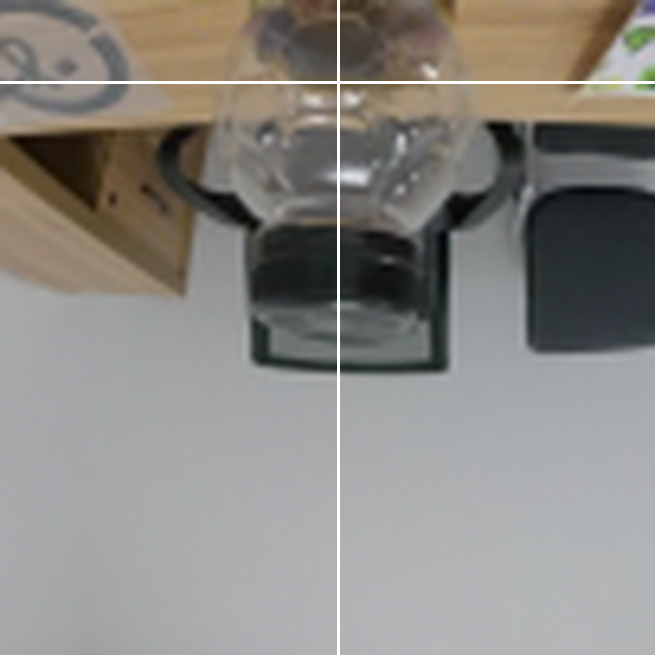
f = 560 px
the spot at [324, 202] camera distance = 12 centimeters
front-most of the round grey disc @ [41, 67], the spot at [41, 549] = The round grey disc @ [41, 67]
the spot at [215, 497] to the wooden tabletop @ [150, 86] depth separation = 109 centimeters
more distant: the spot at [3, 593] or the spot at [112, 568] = The spot at [112, 568]
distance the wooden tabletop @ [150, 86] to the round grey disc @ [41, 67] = 10 centimeters
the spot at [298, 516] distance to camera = 148 centimeters
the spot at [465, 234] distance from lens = 152 centimeters
